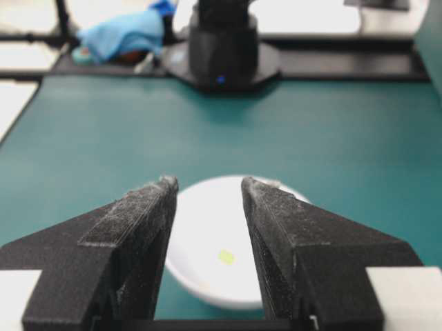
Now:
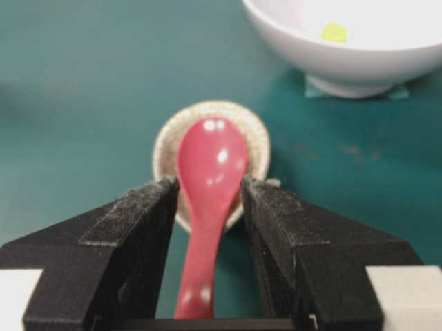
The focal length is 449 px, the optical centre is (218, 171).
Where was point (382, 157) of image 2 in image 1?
out of view
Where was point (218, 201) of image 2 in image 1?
out of view
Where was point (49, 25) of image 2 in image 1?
[16, 227]
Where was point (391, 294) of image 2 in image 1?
on the gripper
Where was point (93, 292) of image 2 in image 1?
on the gripper
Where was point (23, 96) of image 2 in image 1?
out of view
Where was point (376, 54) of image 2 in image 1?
[237, 301]
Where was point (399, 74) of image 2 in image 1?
[256, 307]
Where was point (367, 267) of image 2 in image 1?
on the gripper
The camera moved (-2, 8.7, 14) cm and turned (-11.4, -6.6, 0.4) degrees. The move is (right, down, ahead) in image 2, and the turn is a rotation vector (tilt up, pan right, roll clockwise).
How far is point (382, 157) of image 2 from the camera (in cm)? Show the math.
In image 1: out of view, so can't triangulate
Estimated depth: about 26.6 cm
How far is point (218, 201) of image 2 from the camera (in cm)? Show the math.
In image 1: out of view, so can't triangulate
Estimated depth: about 22.0 cm
